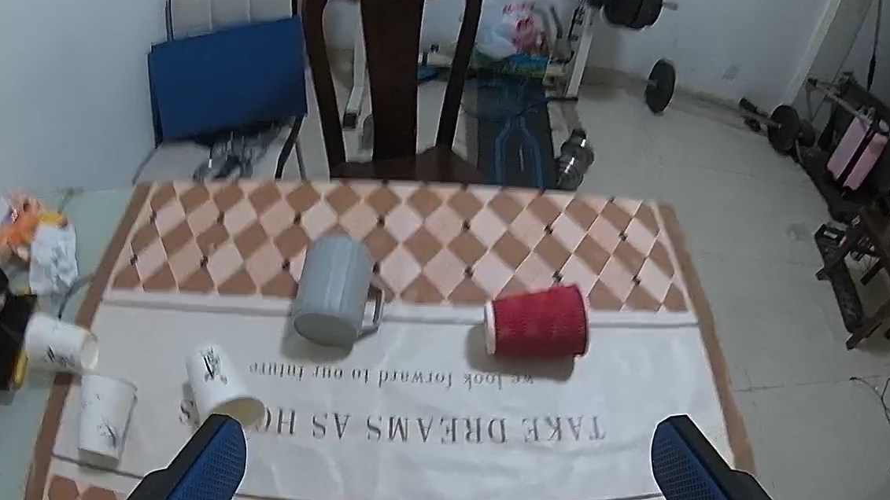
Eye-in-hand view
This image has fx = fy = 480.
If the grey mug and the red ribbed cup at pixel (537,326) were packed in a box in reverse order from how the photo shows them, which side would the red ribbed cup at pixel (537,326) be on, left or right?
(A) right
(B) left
(B)
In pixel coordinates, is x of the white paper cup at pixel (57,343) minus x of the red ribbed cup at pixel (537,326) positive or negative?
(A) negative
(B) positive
(A)
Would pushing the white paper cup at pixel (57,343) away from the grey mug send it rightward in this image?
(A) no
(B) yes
(A)
